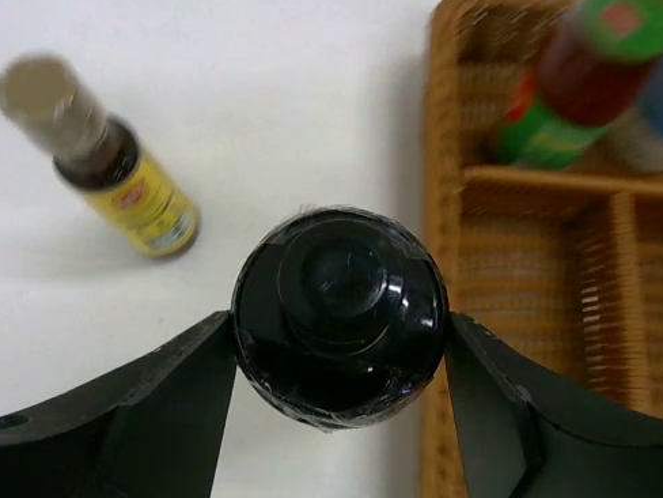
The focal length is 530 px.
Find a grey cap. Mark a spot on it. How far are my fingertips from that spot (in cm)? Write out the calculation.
Where the fingertips would meet: at (339, 325), depth ≈ 14.9 cm
Grey cap: at (42, 95), depth ≈ 17.8 cm
Ahead = object depth − fingertip depth = 17.8 − 14.9 = 2.9 cm
Right of the fingertips ≈ -10.2 cm
Down from the fingertips ≈ -7.4 cm
Distance = √(ahead² + right² + down²) = √(2.9² + (-10.2)² + (-7.4)²) = 12.9 cm
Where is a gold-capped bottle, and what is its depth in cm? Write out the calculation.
Position in the image: (99, 157)
Edge pixels: (69, 184), (128, 127)
Size in the image = √((128 − 69)² + (184 − 127)²) = 82 px
Actual size ≈ 3.4 cm
Distance = focal length × actual size / size in the image = 530 × 3.4 / 82 = 22.0 cm
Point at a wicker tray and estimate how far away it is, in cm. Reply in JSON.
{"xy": [652, 289], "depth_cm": 32.4}
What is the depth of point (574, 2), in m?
0.311
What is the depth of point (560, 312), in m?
0.315
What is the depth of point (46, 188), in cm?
32.8
